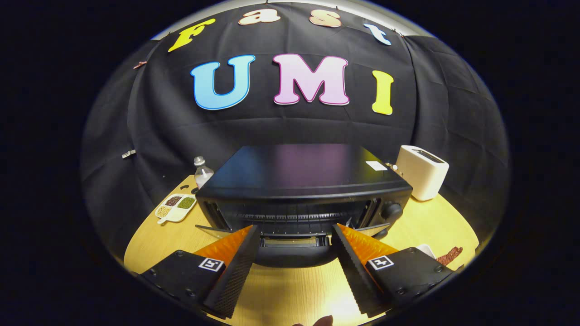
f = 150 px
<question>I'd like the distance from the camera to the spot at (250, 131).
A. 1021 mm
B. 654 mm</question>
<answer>B</answer>
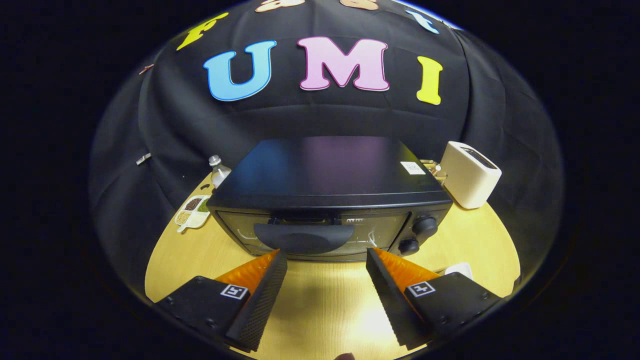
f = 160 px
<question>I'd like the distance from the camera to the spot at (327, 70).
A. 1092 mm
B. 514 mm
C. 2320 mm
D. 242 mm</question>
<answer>B</answer>
